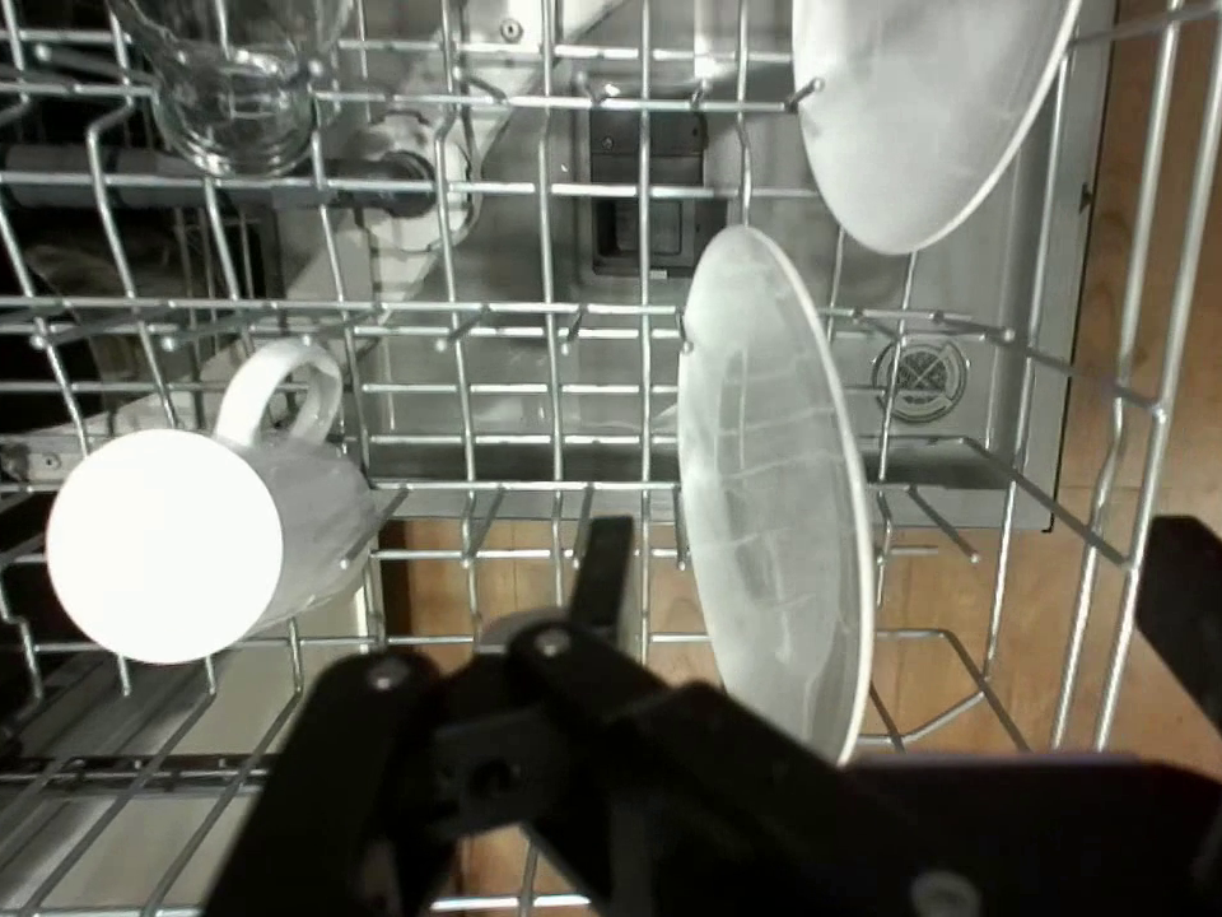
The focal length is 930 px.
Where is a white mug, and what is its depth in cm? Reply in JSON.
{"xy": [208, 526], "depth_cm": 32.4}
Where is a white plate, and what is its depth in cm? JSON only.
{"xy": [773, 479], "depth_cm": 33.8}
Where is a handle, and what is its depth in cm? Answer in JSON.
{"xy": [281, 358], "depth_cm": 34.5}
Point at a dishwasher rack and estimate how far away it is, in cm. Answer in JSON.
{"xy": [122, 373], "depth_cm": 42.8}
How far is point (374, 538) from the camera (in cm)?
42.0
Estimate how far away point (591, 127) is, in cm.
76.2
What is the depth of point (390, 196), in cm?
38.2
